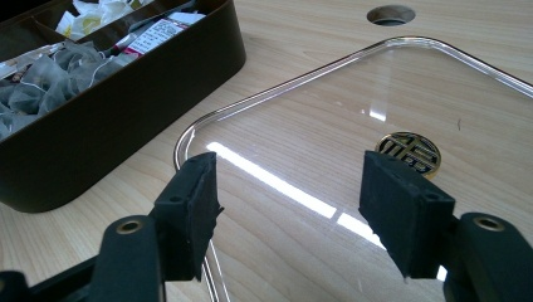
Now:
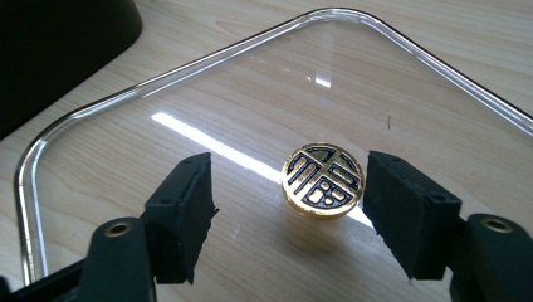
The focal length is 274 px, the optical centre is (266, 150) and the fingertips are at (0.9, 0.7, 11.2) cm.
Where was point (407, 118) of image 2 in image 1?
[477, 122]
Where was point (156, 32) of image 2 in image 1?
[257, 60]
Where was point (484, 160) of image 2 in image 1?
out of view
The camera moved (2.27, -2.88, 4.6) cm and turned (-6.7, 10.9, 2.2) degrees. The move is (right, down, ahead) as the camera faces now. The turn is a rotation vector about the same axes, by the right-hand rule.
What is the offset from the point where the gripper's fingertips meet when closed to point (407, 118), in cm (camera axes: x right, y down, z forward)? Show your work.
Same point in image 1: (477, 122)
Lens distortion: small
Without the rotation = (477, 122) rotated by (6.7, -10.9, -2.2) degrees = (405, 88)
Parallax in y = 88 - 118 = -30 px
Pixels from centre = 88 - 150 = -62 px
Depth = (focal length · move down - pixels from centre · move ahead) / parallax = (274 · (-2.88) - (-62) · 4.6) / (-30) = (-789.12 - (-285.2)) / (-30) = -503.92 / (-30) = 16.8 cm
Right of the camera ≈ 8.8 cm
Down from the camera ≈ -2.0 cm
From the fingertips = (right, down, depth) - fingertips = (8.8, -2.0, 16.8) - (0.9, 0.7, 11.2) = (7.9, -2.7, 5.6) cm
Is that point where the fingertips would close? no
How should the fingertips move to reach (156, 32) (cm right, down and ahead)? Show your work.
Same point in image 1: (257, 60)
Lens distortion: small
Without the rotation = (257, 60) rotated by (6.7, -10.9, -2.2) degrees = (198, 21)
Parallax in x = 198 - 156 = 42 px
Pixels from centre = 198 - 266 = -68 px
Depth = (focal length · move right - pixels from centre · move ahead) / parallax = (274 · 2.27 - (-68) · 4.6) / 42 = (621.98 - (-312.8)) / 42 = 934.78 / 42 = 22.3 cm
Right of the camera = (x - centre x) · depth / focal length = (156 - 266) · 22.3 / 274 = -9.0 cm
Down from the camera = (y - centre y) · depth / focal length = (32 - 150) · 22.3 / 274 = -9.6 cm
From the fingertips = (right, down, depth) - fingertips = (-9.0, -9.6, 22.3) - (0.9, 0.7, 11.2) = (-9.9, -10.3, 11.1) cm
Is that point where the fingertips would close? no
